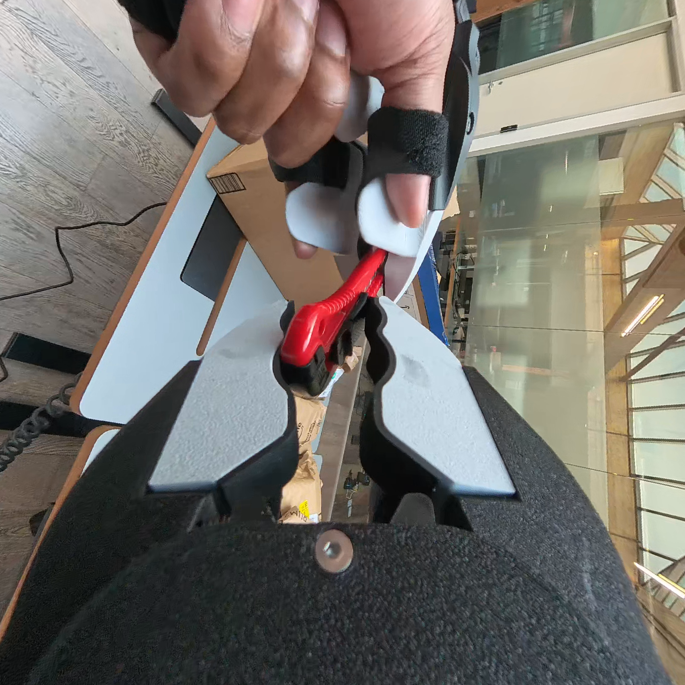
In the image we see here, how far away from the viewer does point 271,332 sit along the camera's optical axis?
104 millimetres

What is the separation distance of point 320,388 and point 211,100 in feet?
0.329

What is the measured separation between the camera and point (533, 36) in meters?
3.543

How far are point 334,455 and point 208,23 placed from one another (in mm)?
2894

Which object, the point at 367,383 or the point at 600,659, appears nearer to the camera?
the point at 600,659

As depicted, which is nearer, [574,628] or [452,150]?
[574,628]

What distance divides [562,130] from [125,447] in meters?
4.108

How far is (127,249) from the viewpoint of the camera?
1.171 meters

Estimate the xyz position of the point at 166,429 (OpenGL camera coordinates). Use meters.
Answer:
(-0.040, -0.019, -0.073)

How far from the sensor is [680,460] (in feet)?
7.571

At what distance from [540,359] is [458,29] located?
2.837 meters

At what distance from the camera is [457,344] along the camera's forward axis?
2.970m

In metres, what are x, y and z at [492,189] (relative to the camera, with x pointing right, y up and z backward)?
(1.514, 1.549, -3.238)

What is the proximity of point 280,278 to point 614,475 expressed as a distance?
3.018 meters

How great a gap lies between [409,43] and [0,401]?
1.291 meters

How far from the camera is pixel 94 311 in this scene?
3.597 feet

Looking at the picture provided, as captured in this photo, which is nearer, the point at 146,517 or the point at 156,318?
the point at 146,517

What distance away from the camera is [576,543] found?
0.190 ft

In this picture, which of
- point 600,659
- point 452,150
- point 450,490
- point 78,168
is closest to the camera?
point 600,659

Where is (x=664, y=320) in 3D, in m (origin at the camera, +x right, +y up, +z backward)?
(2.330, 0.164, -2.405)

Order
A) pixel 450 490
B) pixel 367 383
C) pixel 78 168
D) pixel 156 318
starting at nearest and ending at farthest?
pixel 450 490 < pixel 156 318 < pixel 78 168 < pixel 367 383

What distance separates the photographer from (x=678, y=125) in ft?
8.770

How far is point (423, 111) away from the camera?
0.112m
